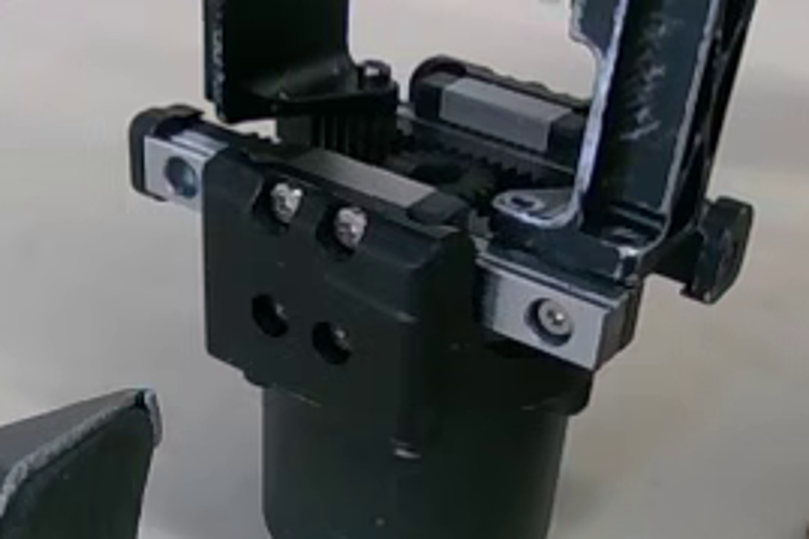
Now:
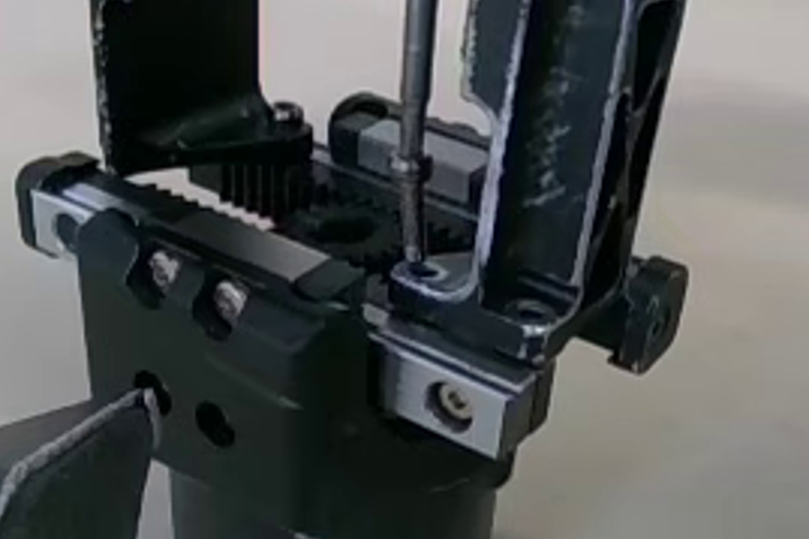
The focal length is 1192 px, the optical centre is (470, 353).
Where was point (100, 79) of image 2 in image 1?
[216, 31]
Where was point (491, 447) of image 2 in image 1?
[589, 359]
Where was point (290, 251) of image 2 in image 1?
[398, 184]
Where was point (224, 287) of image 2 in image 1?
[344, 213]
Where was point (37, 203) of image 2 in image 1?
[149, 148]
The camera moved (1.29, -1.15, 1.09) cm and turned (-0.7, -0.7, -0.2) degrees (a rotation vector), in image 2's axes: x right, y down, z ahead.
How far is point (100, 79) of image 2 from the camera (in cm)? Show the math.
In image 1: (216, 31)
Lens distortion: small
Corrected for the turn = (216, 31) rotated by (0.7, 0.7, 0.2) degrees = (232, 15)
Disparity in x = 232 − 100 = 132 px
Pixels from centre = 232 − 470 = -238 px
Depth = (focal length × move right − pixels from centre × move ahead) / disparity = (1192 × 1.29 − (-238) × 1.09) / 132 = (1537.68 − (-259.42)) / 132 = 1797.1 / 132 = 13.6 cm
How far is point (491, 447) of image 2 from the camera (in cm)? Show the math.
In image 1: (589, 359)
Lens distortion: small
Corrected for the turn = (589, 359) rotated by (0.7, 0.7, 0.2) degrees = (604, 345)
Disparity in x = 604 − 491 = 113 px
Pixels from centre = 604 − 470 = 134 px
Depth = (focal length × move right − pixels from centre × move ahead) / disparity = (1192 × 1.29 − 134 × 1.09) / 113 = (1537.68 − 146.06) / 113 = 1391.62 / 113 = 12.3 cm
